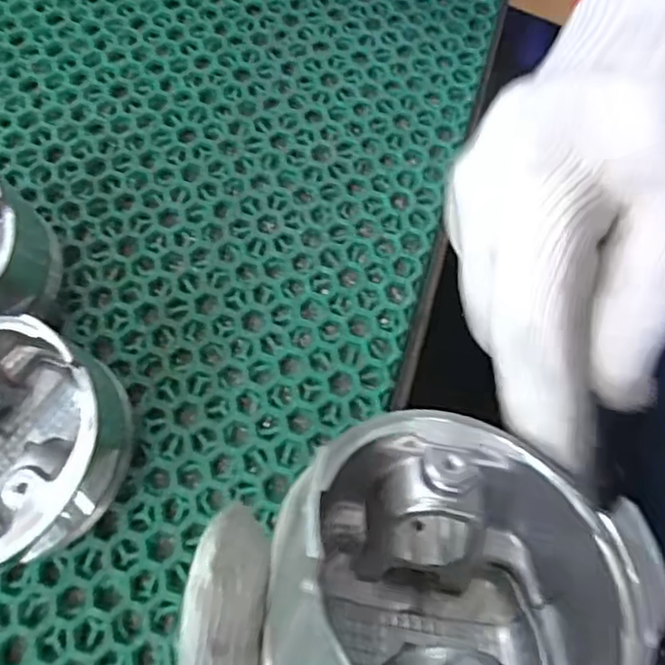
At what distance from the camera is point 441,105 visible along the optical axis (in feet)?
0.927

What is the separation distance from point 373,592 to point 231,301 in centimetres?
12.7

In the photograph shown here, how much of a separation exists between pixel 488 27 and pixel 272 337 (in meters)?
0.193

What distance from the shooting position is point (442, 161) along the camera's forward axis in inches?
10.86

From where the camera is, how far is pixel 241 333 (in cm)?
25.8

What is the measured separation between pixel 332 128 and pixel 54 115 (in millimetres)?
131

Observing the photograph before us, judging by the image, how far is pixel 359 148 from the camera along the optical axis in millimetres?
278

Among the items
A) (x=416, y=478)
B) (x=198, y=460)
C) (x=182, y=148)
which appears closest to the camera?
(x=416, y=478)

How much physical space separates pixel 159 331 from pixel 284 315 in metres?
0.050

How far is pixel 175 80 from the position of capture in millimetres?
284

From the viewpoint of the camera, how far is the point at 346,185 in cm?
27.4

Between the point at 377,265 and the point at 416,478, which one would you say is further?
the point at 377,265

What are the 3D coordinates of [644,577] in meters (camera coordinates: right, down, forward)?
(0.062, 0.046, 0.137)

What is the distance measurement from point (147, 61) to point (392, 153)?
13.1 centimetres

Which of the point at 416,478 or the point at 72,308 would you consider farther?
the point at 72,308

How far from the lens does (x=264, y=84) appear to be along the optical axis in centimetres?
28.6

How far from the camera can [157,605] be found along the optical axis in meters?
0.238

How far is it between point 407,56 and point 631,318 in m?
0.192

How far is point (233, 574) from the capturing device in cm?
15.8

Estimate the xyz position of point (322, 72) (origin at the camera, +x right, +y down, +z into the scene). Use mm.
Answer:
(-5, -130, 287)

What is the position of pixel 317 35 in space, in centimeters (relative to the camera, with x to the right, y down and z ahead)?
(-0.8, -15.3, 29.3)

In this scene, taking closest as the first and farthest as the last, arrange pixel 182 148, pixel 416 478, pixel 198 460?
pixel 416 478 → pixel 198 460 → pixel 182 148
